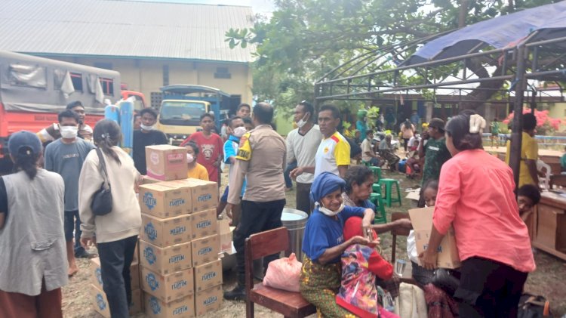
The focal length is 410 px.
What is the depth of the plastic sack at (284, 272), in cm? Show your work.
Endpoints: (293, 252), (293, 292)
Physical size ≈ 28.9 cm
Size in pixels = 292 - 252 = 40 px
Depth = focal length * physical size / size in pixels = 410 * 28.9 / 40 = 296.2 cm
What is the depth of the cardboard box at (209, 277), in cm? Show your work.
Endpoints: (194, 280), (222, 271)
Physical size ≈ 27.9 cm
Size in pixels = sqrt((222 - 194)^2 + (280 - 271)^2) = 29 px
Depth = focal length * physical size / size in pixels = 410 * 27.9 / 29 = 394.4 cm
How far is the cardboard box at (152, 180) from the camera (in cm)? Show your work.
Endpoints: (141, 182), (161, 180)
Physical size ≈ 18.9 cm
Size in pixels = sqrt((161 - 141)^2 + (182 - 180)^2) = 20 px
Depth = focal length * physical size / size in pixels = 410 * 18.9 / 20 = 387.4 cm
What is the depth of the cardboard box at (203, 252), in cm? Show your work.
Endpoints: (191, 253), (220, 246)
Physical size ≈ 28.0 cm
Size in pixels = sqrt((220 - 191)^2 + (253 - 246)^2) = 30 px
Depth = focal length * physical size / size in pixels = 410 * 28.0 / 30 = 382.7 cm
